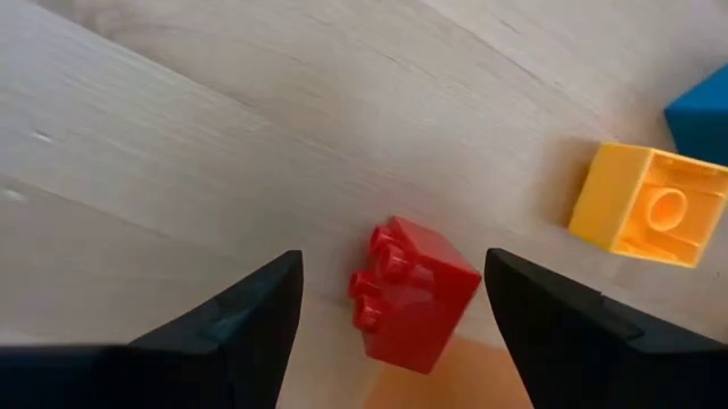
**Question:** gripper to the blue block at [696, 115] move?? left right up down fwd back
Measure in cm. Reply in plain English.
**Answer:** I'd say 9.3 cm to the right, 4.2 cm up and 2.2 cm forward.

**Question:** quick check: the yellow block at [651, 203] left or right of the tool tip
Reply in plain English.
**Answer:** From what I can see, right.

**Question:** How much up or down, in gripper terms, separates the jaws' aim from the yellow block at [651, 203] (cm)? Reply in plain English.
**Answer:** Jog 1.8 cm up.

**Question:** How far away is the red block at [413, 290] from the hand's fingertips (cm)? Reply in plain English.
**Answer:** The gap is 1.4 cm.

